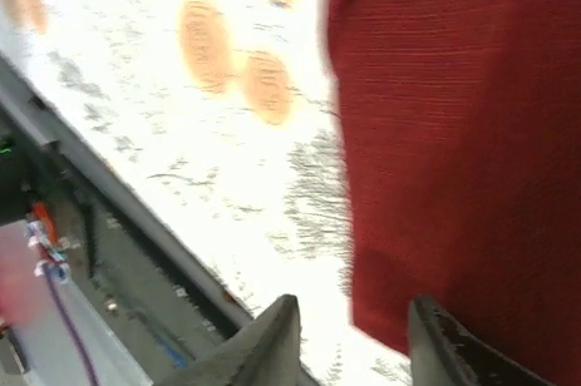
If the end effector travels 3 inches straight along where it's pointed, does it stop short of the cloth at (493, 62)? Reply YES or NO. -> NO.
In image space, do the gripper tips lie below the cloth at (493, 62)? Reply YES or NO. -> YES.
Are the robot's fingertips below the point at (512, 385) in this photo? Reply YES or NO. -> NO.
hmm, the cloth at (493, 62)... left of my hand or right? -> right
